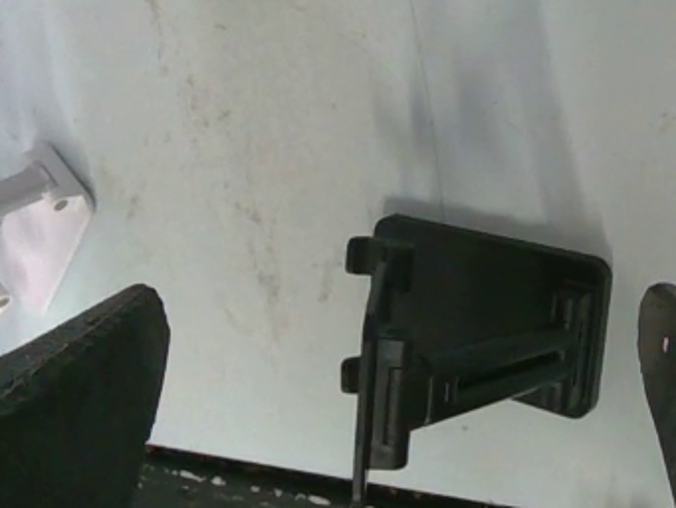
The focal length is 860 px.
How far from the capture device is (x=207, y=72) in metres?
0.46

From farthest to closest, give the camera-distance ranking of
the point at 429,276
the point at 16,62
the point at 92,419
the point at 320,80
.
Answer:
the point at 16,62 → the point at 320,80 → the point at 429,276 → the point at 92,419

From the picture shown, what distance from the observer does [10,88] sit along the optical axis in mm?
580

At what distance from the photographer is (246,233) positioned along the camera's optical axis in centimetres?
46.8

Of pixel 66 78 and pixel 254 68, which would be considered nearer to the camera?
pixel 254 68

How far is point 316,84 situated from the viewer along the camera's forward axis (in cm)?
42.0

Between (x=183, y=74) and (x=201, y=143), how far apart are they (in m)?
0.04

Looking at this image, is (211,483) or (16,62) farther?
(16,62)

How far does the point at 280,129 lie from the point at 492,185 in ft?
0.41

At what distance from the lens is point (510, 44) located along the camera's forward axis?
0.35 metres

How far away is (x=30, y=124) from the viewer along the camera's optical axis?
57.2cm

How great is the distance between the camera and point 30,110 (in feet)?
1.87

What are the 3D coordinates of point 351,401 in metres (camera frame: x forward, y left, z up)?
(0.445, -0.008, -0.075)

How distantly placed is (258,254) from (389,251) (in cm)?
12.6

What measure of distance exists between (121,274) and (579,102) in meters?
0.32

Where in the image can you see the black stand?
(476, 340)

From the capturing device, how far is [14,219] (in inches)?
23.22

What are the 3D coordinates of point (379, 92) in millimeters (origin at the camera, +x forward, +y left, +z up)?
(397, -20, 76)
